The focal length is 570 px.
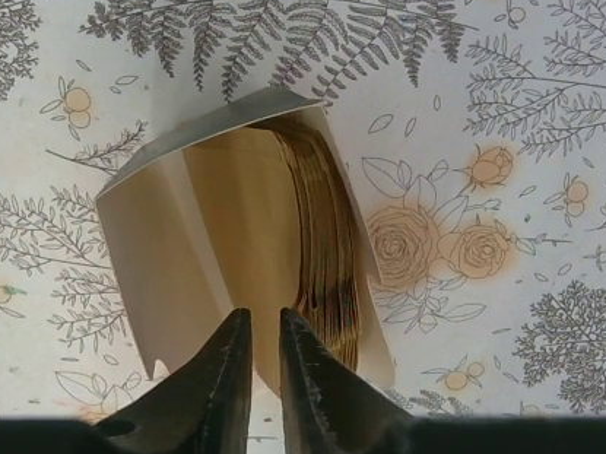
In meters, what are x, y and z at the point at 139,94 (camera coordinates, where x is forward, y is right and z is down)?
(0.237, -0.068, -0.055)

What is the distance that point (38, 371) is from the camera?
0.257 metres

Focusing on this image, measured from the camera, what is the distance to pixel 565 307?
28.8 centimetres

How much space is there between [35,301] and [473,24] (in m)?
0.227

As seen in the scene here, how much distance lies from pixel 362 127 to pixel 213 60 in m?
0.070

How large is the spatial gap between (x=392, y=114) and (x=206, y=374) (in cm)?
18.3

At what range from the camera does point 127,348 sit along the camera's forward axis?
0.855 feet

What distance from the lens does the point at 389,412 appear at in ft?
0.269

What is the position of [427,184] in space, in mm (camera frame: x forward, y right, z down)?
(264, 56, -19)

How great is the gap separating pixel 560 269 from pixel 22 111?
0.255 metres

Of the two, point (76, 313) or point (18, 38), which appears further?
point (76, 313)

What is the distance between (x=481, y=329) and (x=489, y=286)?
0.072ft

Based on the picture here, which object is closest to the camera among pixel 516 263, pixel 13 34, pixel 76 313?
pixel 13 34

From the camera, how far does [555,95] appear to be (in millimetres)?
263

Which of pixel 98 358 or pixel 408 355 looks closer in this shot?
pixel 98 358

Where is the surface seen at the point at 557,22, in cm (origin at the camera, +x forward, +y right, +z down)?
(25.6, 10.9, -8.8)

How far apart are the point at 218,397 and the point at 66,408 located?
212 mm

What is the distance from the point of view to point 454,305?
0.279 metres

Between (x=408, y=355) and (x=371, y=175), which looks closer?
(x=371, y=175)

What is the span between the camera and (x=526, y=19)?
0.253 metres

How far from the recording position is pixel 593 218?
0.915 feet

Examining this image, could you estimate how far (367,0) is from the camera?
0.795ft

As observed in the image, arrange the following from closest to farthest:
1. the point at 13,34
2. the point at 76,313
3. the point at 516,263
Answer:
the point at 13,34 < the point at 76,313 < the point at 516,263
